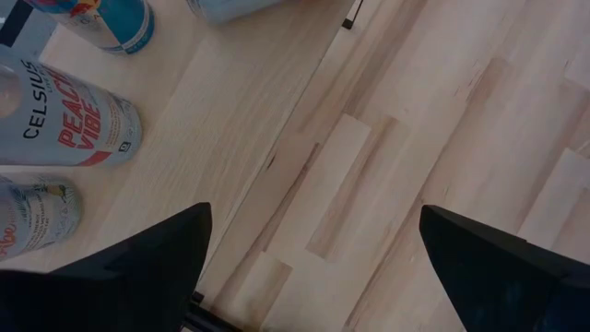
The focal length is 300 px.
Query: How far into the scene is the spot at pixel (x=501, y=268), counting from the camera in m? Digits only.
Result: 0.072
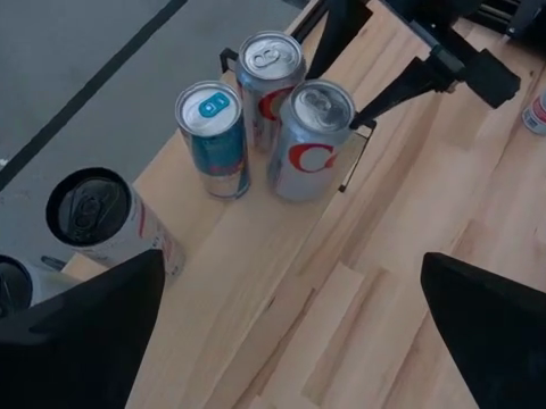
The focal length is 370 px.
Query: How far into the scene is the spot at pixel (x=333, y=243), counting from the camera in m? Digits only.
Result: 0.534
